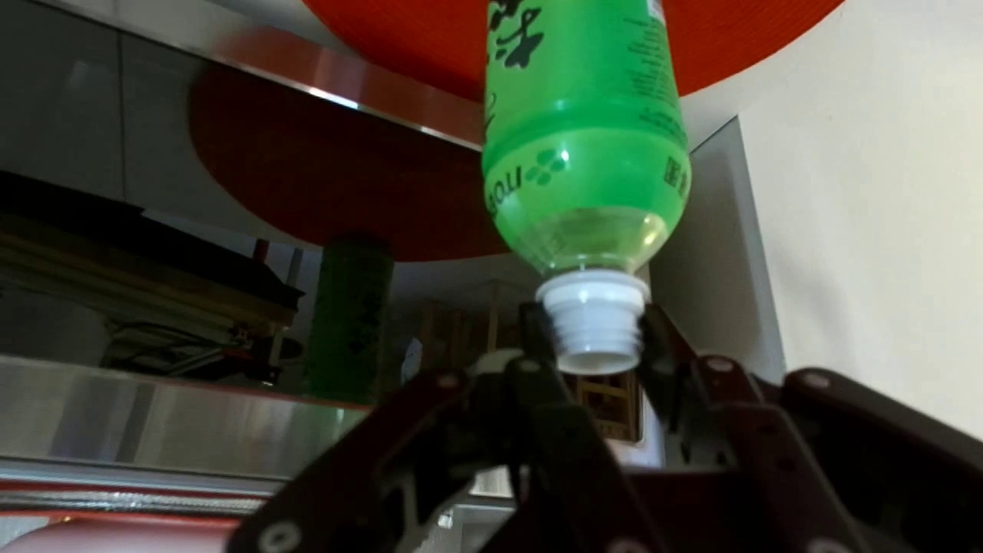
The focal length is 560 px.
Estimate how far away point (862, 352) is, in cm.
41.1
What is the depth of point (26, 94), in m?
0.317
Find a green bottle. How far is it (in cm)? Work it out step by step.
Position in the image: (587, 100)
Edges: (483, 188), (690, 188)
Apparent size = 690 - 483 = 207 px
Physical size ≈ 6.1 cm
Distance from the camera = focal length × physical size / apparent size = 560 × 6.1 / 207 = 16.5 cm
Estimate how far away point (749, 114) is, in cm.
44.7
